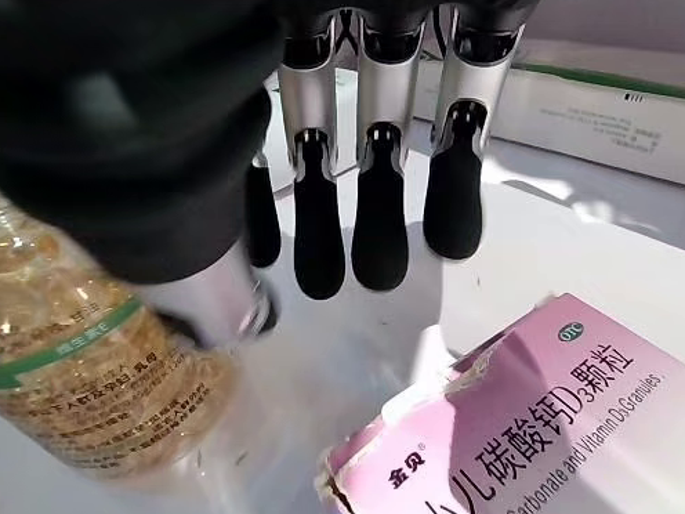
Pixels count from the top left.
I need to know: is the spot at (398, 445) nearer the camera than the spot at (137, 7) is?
No

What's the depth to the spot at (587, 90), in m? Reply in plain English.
The depth at the spot at (587, 90) is 0.187m.

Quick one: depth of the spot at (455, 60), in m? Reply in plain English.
The spot at (455, 60) sits 0.103m from the camera.

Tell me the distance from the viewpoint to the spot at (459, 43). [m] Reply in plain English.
The distance between the lens and the spot at (459, 43) is 0.099m.

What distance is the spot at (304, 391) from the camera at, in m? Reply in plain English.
From the lens, the spot at (304, 391) is about 0.125m away.

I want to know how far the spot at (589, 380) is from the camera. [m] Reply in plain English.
The spot at (589, 380) lies at roughly 0.086m from the camera.

